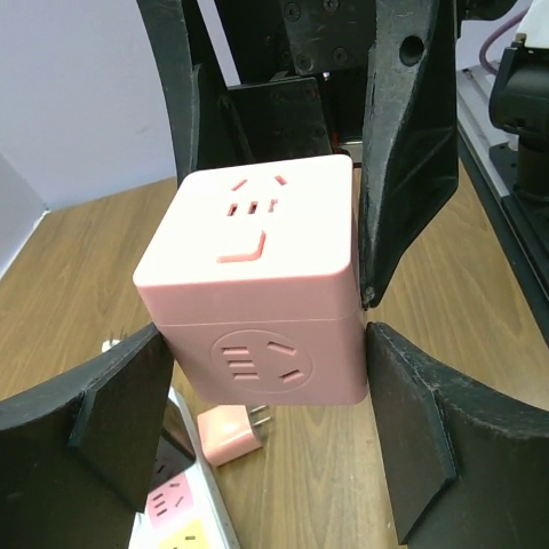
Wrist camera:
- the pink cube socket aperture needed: 0.060m
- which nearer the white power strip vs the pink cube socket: the pink cube socket
